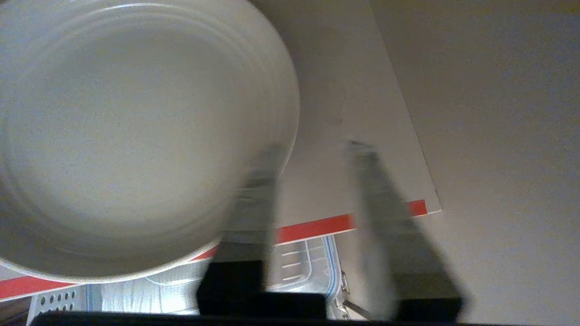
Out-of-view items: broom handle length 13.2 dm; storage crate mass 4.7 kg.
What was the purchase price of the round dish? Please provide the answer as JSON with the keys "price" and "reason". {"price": null, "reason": "The price cannot be determined from the photo."}
What depth would a depth sensor at the camera report for the dish near (135, 135) (centimetres)? around 19.5cm
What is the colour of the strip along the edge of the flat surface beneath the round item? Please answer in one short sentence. The strip is red.
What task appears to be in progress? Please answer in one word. Grasping
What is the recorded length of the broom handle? 13.2 dm
